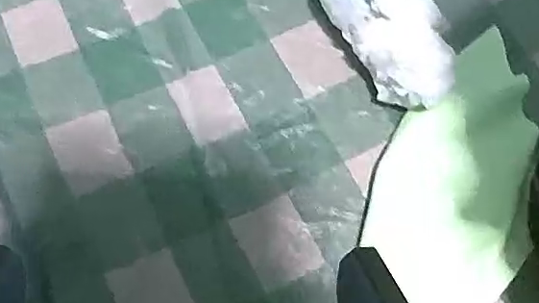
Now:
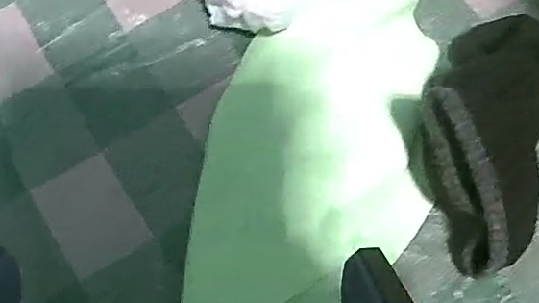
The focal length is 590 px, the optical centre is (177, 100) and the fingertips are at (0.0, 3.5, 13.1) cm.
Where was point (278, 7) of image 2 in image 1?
[433, 90]
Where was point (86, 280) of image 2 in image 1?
[271, 295]
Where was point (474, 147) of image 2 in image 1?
out of view
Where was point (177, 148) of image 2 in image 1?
[346, 195]
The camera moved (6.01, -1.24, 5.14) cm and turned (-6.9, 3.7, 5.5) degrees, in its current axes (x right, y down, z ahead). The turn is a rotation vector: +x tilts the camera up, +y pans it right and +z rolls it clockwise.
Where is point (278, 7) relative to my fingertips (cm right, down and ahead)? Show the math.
Match in image 1: (433, 90)
Lens distortion: too large to triangulate
Depth ~ 19.0 cm
Right of the camera = (x - centre x) * depth / focal length = (278 - 177) * 19.0 / 590 = 3.3 cm
Down from the camera = (y - centre y) * depth / focal length = (7 - 100) * 19.0 / 590 = -3.0 cm
From the fingertips = (right, down, depth) - fingertips = (3.3, -3.0, 19.0) - (0.0, 3.5, 13.1) = (3.3, -6.5, 5.9) cm
Between the fingers? no
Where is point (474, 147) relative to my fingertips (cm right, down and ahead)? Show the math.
Match in image 1: out of view, so can't triangulate
Depth ~ 15.4 cm
Right of the camera ~ 8.6 cm
Down from the camera ~ 1.3 cm
From the fingertips = (right, down, depth) - fingertips = (8.6, 1.3, 15.4) - (0.0, 3.5, 13.1) = (8.6, -2.2, 2.3) cm
Between the fingers? no
